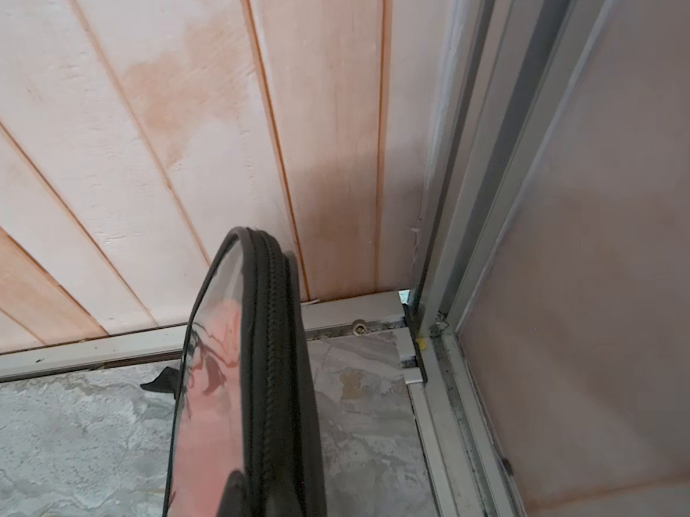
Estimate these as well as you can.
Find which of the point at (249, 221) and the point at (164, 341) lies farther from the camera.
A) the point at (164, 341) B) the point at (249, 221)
A
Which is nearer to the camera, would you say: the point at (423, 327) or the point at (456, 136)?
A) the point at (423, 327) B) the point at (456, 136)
B
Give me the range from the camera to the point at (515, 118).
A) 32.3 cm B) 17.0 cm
B
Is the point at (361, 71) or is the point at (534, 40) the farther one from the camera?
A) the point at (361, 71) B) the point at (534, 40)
A
